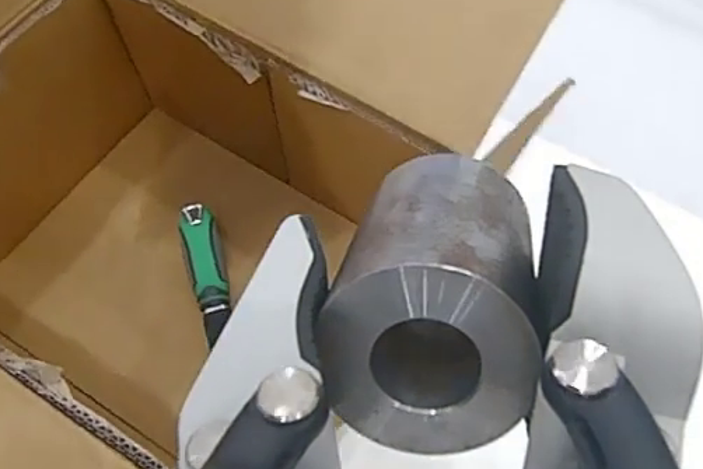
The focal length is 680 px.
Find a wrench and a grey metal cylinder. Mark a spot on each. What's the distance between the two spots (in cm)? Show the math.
Wrench: at (200, 262), depth ≈ 50.6 cm
Grey metal cylinder: at (430, 310), depth ≈ 10.6 cm
Gap in the image plane ≈ 18.0 cm
Depth gap = 50.6 − 10.6 = 40.0 cm
Distance = √(gap in the image plane² + depth gap²) = √(18.0² + 40.0²) = 43.9 cm
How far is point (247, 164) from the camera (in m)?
0.573
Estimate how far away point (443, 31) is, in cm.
41.9
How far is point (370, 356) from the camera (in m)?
0.109
